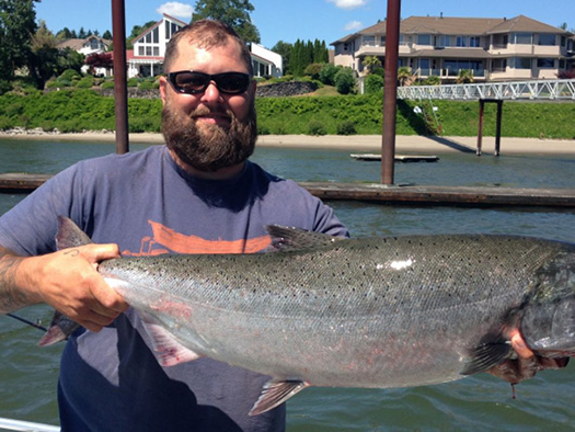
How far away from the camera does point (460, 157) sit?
51.4m

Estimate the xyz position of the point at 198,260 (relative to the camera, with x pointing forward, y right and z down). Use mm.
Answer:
(2668, -363, 181)

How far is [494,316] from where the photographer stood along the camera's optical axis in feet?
8.72

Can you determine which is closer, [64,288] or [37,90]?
[64,288]

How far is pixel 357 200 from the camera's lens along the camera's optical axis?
76.0 feet

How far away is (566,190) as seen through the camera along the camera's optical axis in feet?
78.9

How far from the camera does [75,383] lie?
2738 mm

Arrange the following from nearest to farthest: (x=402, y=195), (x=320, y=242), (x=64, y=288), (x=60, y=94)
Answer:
(x=64, y=288) < (x=320, y=242) < (x=402, y=195) < (x=60, y=94)

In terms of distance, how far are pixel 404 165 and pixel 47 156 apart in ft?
77.3

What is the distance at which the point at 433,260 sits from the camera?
2747 mm

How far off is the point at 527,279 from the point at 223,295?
1.23 meters

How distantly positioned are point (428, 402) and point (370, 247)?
239 inches

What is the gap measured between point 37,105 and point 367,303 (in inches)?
2866

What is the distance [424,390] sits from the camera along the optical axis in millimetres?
8594

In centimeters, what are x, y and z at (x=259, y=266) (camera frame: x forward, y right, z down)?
(269, -12, 21)

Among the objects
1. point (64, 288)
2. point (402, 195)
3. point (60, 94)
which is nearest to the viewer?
point (64, 288)

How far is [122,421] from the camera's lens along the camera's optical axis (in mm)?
2616

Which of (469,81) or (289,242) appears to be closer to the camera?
(289,242)

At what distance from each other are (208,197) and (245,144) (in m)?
0.29

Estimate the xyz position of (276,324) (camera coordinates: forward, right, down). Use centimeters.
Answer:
(258, -4, 42)

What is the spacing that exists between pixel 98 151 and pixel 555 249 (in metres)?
45.7

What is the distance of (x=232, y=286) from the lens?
2637 millimetres

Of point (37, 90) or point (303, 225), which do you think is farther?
point (37, 90)
